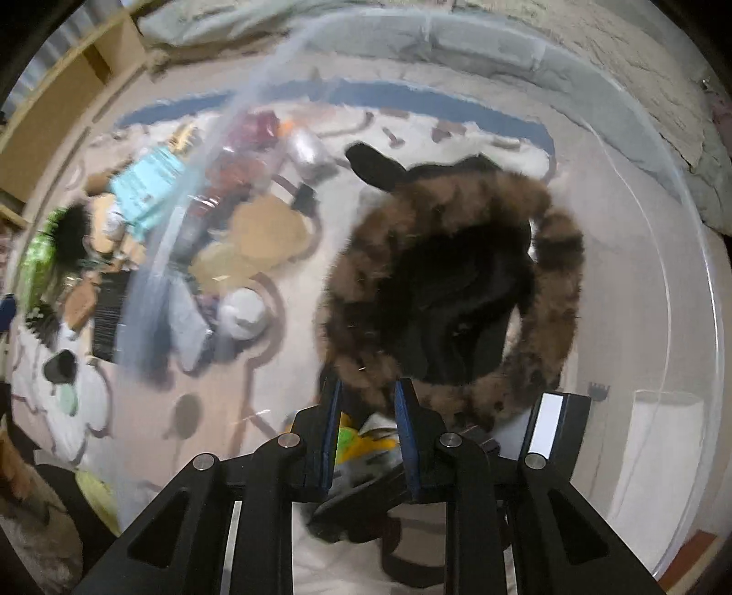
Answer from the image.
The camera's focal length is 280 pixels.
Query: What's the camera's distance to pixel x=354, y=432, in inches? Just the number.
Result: 6.0
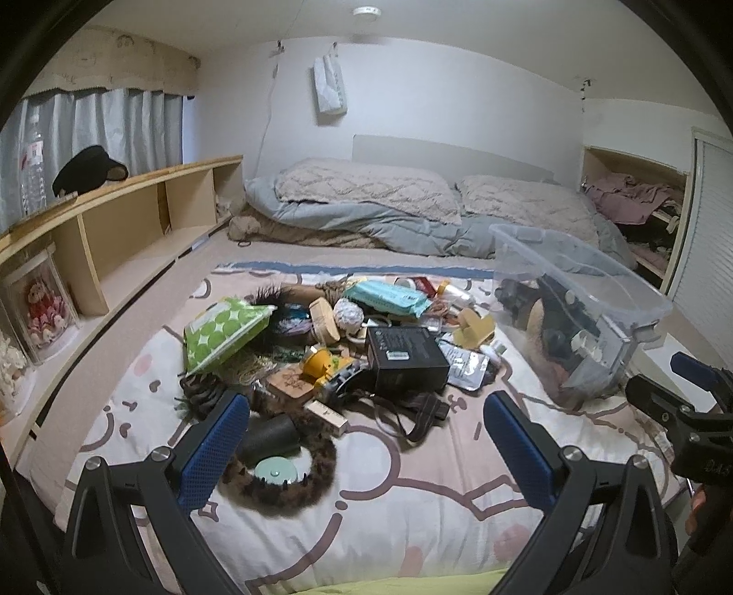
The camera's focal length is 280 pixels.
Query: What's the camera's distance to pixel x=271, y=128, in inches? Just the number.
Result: 43.2
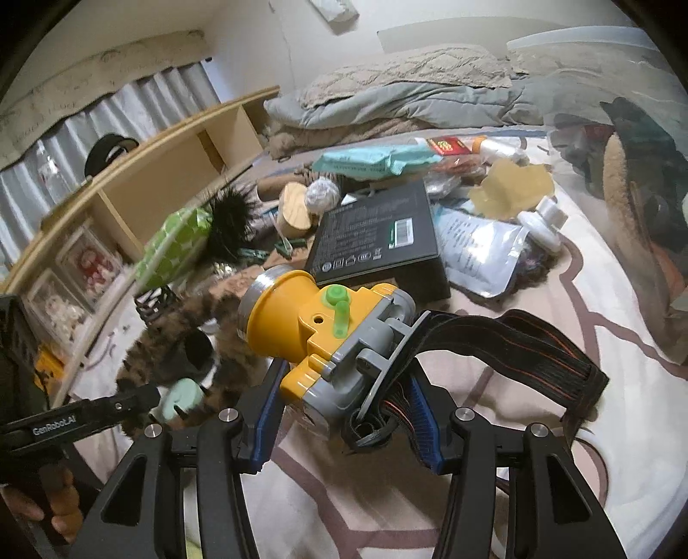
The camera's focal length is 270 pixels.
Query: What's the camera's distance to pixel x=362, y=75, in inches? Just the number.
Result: 24.6
